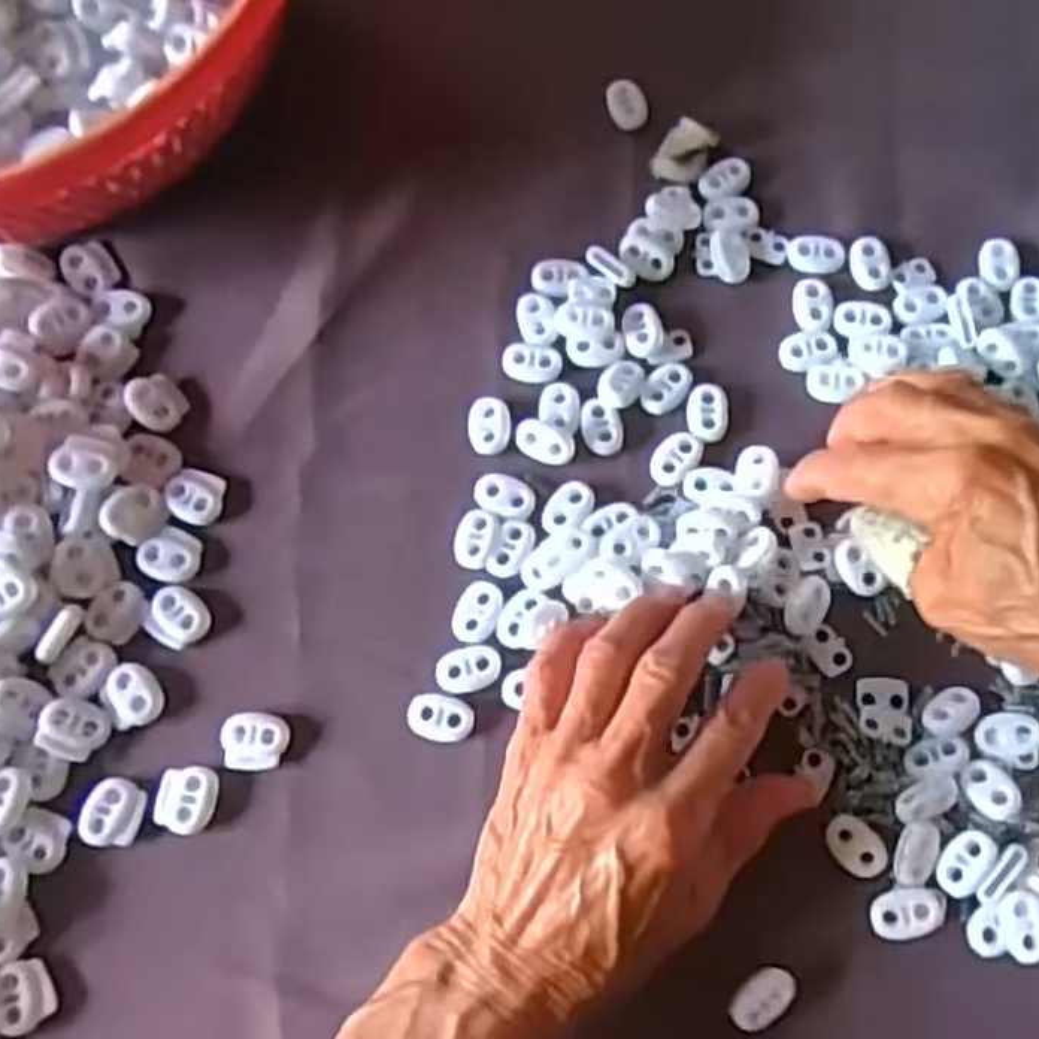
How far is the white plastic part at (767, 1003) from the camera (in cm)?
34.7
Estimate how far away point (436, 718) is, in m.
0.371
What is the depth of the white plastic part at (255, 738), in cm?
37.3
